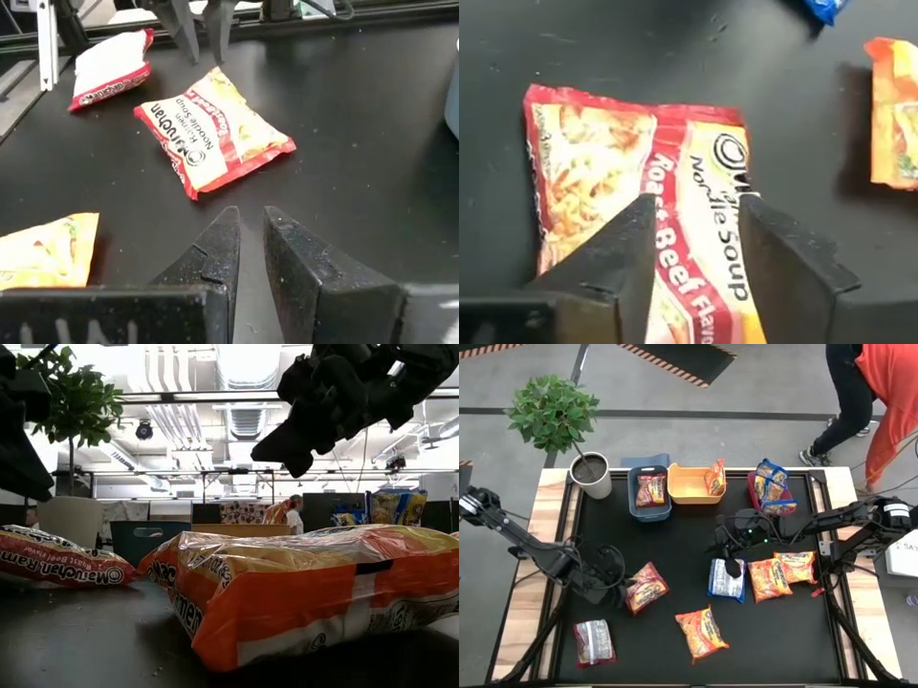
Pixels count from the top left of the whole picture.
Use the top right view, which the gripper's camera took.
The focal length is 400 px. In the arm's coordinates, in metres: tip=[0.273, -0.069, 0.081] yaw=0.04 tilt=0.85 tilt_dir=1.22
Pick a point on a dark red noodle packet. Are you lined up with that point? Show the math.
Dark red noodle packet: pixel (621, 162)
Going straight down, the gripper lands at: (608, 254)
Error right in the image ≈ -0.006 m (as if seen from straight overhead; perspective puts the point's pixel right of the landing spot)
Error up in the image ≈ 0.032 m
Image right, in the arm's axes = (cos(yaw), sin(yaw)) = (cos(0.04), sin(0.04)) = (0.999, 0.040)
Image up, in the arm's axes = (-sin(yaw), cos(yaw)) = (-0.040, 0.999)
Move = error right × image right + error up × image up = -0.006 × (0.999, 0.040) + 0.032 × (-0.040, 0.999) = (-0.007, 0.032) m
Target = tip + move = (0.273, -0.069) + (-0.007, 0.032) = (0.266, -0.037) m
Distance to move = √((-0.007)² + 0.032²) = 0.033 m
Lined up (within 0.02 m)? 0.033 ≥ 0.02, so no
